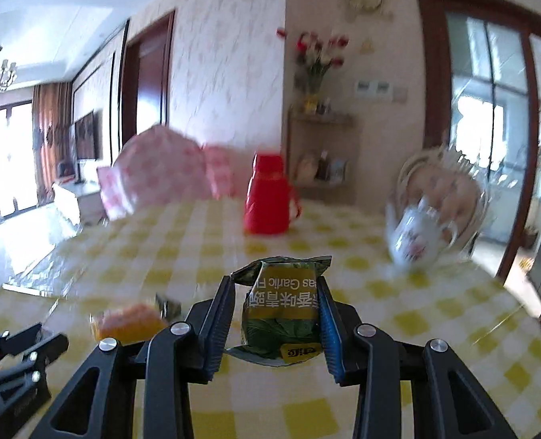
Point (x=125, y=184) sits 109.2cm from the camera.
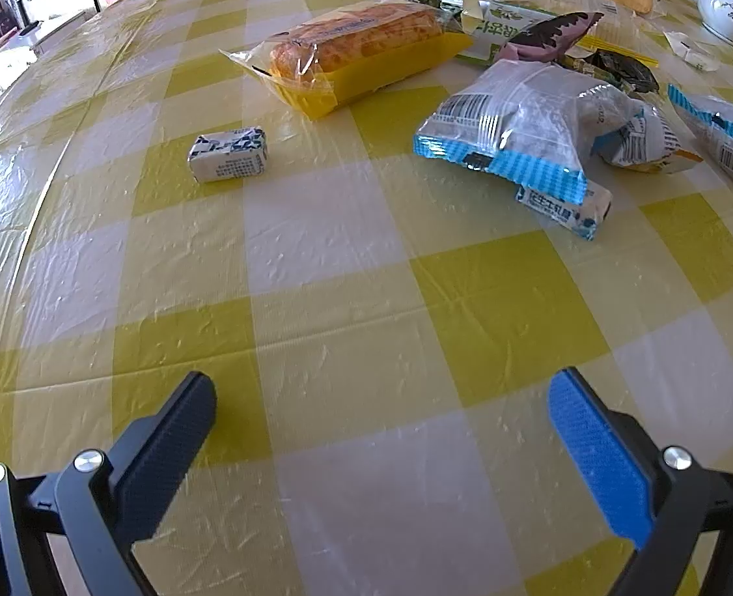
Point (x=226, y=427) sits 11.4cm from the camera.
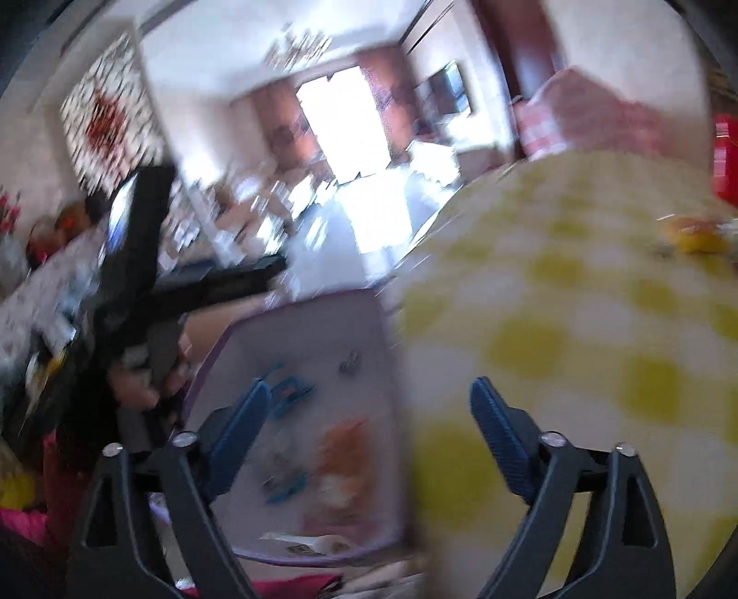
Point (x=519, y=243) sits 31.3cm from the camera.
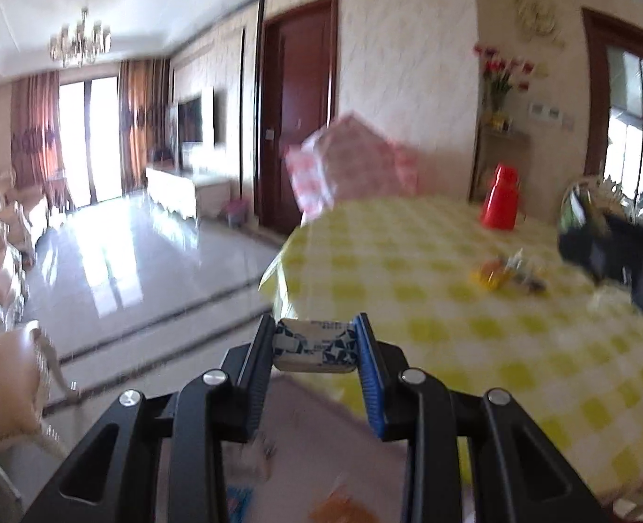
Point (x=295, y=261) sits 61.6cm from the camera.
